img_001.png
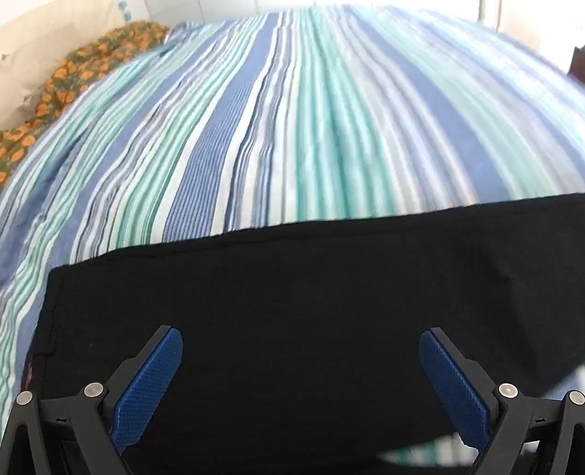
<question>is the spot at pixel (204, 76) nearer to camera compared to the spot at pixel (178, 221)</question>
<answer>no</answer>
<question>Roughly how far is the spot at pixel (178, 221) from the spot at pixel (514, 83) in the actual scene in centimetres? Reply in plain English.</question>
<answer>Straight-line distance, the spot at pixel (178, 221) to the spot at pixel (514, 83): 65.3cm.</answer>
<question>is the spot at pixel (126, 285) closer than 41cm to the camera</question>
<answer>yes</answer>
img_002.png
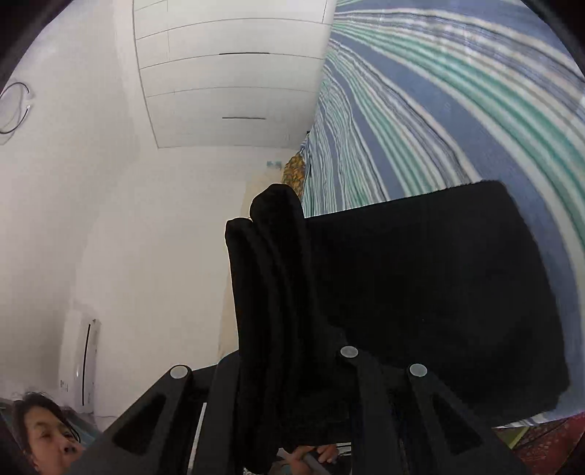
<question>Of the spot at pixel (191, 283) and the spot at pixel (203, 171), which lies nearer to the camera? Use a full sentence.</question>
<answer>In this photo, of the spot at pixel (191, 283) and the spot at pixel (203, 171), the one closer to the camera is the spot at pixel (191, 283).</answer>
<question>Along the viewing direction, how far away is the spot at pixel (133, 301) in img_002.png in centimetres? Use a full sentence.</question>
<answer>The depth at the spot at pixel (133, 301) in img_002.png is 132.3cm.</answer>
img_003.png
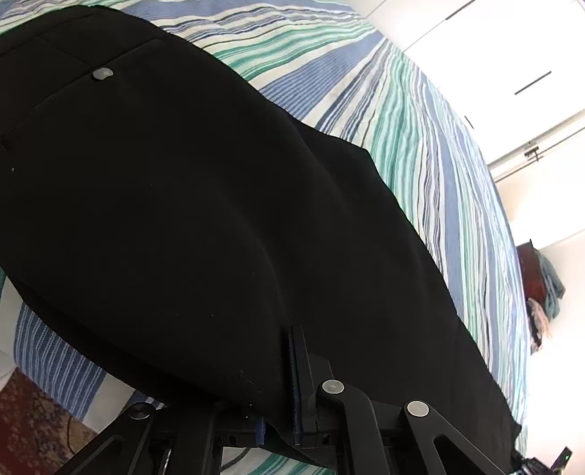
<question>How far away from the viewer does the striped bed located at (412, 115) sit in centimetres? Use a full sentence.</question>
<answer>From the viewpoint of this photo, the striped bed located at (412, 115) is 53.4cm away.</answer>
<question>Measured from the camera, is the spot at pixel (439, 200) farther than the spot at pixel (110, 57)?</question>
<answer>yes</answer>
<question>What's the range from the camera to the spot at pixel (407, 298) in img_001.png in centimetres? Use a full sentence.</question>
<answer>Measured from the camera, the spot at pixel (407, 298) in img_001.png is 18.3cm away.</answer>
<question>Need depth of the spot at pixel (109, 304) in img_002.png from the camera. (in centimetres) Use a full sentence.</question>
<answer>The spot at pixel (109, 304) in img_002.png sits 125.8cm from the camera.</answer>
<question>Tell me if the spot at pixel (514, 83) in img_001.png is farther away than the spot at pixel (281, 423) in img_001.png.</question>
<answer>yes</answer>
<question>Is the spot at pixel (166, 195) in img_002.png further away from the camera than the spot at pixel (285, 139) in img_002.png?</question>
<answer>no</answer>
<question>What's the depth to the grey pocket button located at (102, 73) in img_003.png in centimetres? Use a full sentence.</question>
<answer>Along the camera's viewing axis, the grey pocket button located at (102, 73) in img_003.png is 10.0cm out.</answer>
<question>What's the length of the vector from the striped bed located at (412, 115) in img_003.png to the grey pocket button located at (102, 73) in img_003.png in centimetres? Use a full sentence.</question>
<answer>The Euclidean distance from the striped bed located at (412, 115) in img_003.png to the grey pocket button located at (102, 73) in img_003.png measures 59.9cm.</answer>
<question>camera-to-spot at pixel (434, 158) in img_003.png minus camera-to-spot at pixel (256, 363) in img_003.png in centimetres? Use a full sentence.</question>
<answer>Measured from the camera, the spot at pixel (434, 158) in img_003.png sits behind the spot at pixel (256, 363) in img_003.png by 40.9cm.</answer>
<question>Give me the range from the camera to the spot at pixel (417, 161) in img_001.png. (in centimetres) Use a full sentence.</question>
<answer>The camera sees the spot at pixel (417, 161) in img_001.png at a depth of 27.9cm.</answer>
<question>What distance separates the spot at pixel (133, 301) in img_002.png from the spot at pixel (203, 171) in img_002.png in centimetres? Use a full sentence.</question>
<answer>The spot at pixel (133, 301) in img_002.png and the spot at pixel (203, 171) in img_002.png sit about 151.7cm from each other.</answer>
